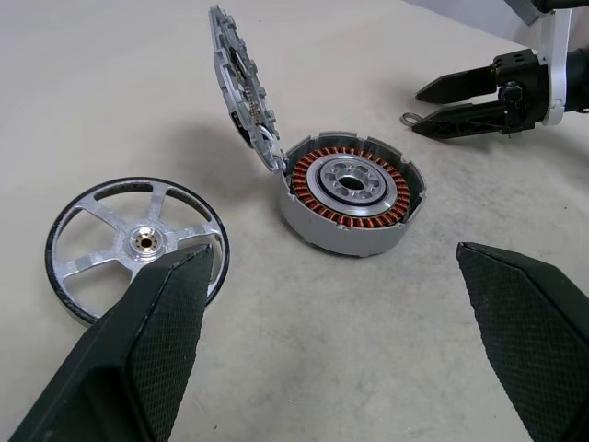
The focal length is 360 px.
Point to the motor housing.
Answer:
(352, 191)

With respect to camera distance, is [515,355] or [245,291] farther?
[245,291]

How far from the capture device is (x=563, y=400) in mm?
63

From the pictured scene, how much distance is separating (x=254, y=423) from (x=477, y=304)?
0.104 meters

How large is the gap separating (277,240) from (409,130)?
164mm

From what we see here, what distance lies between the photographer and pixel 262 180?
24.3 centimetres

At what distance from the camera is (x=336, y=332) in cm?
17.9

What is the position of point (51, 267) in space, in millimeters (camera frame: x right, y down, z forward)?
(-98, 18, 146)

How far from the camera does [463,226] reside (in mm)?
238

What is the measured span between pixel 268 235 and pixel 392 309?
80 mm

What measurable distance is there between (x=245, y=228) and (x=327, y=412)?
0.353 feet

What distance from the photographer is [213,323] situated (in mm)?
174

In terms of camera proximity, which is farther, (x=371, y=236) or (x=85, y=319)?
(x=371, y=236)

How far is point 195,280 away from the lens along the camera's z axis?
0.089m

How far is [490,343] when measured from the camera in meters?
0.086

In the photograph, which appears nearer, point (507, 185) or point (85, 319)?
point (85, 319)

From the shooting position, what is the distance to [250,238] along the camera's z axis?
8.29 inches

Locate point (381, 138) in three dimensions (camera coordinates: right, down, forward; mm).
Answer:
(69, -67, 288)
